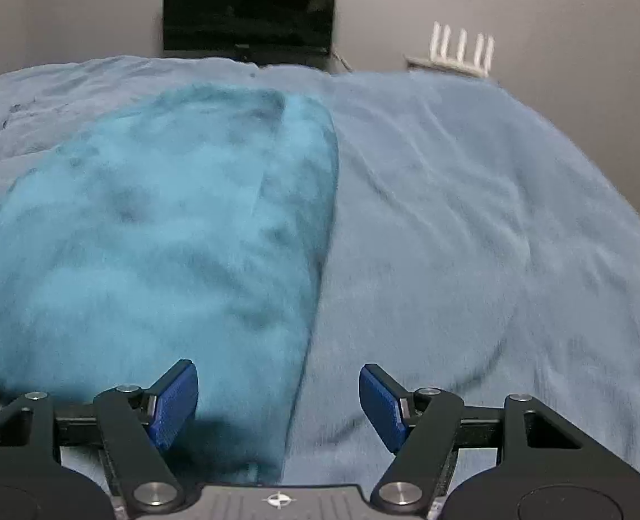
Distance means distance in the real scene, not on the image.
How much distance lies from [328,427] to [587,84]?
1.969 meters

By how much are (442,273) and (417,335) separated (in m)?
0.083

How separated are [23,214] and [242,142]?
0.627 feet

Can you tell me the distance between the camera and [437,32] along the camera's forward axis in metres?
1.505

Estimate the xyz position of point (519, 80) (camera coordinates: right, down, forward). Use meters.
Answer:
(0.875, -0.771, 1.544)

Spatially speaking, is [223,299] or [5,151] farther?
[5,151]

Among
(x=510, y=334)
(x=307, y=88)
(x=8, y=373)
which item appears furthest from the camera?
(x=307, y=88)

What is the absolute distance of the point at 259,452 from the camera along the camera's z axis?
0.174m

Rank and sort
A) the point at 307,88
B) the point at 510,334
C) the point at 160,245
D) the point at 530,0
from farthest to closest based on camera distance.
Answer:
the point at 530,0, the point at 307,88, the point at 510,334, the point at 160,245

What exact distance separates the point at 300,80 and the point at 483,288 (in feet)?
2.103

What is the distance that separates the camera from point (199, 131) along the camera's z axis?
35.2 cm

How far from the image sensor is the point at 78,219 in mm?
212

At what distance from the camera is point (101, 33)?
168.8 centimetres

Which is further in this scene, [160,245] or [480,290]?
[480,290]

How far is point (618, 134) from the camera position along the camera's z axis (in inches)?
61.78

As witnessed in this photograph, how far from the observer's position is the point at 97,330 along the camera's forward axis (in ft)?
0.535

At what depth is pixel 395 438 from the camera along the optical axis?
0.098 metres

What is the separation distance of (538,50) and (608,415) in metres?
1.745

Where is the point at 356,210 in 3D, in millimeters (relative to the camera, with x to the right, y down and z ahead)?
(37, -49, 420)

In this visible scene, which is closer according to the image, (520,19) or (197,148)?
(197,148)

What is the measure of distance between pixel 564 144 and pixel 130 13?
1.964 m

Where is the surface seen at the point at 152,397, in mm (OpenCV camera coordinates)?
(-42, 35, 95)

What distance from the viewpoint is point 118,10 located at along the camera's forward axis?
1.627 meters
